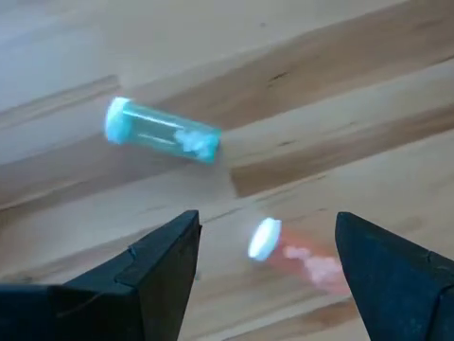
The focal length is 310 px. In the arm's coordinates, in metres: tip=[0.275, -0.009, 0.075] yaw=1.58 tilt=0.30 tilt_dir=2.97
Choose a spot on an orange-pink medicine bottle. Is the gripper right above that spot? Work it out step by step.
Orange-pink medicine bottle: at (280, 247)
Where the gripper would land: (254, 195)
Error right in the image ~ 0.017 m
Error up in the image ~ -0.034 m
Image right, in the arm's axes = (cos(yaw), sin(yaw)) = (cos(1.58), sin(1.58)) = (-0.009, 1.000)
Image up, in the arm's axes = (-sin(yaw), cos(yaw)) = (-1.000, -0.009)
Move = error right * image right + error up * image up = 0.017 * (-0.009, 1.000) + (-0.034) * (-1.000, -0.009) = (0.034, 0.017) m
Goal = tip + move = (0.275, -0.009) + (0.034, 0.017) = (0.309, 0.008) m
Distance to move = sqrt(0.034**2 + 0.017**2) = 0.038 m
Lined up (within 0.02 m)? 0.038 >= 0.02, so no
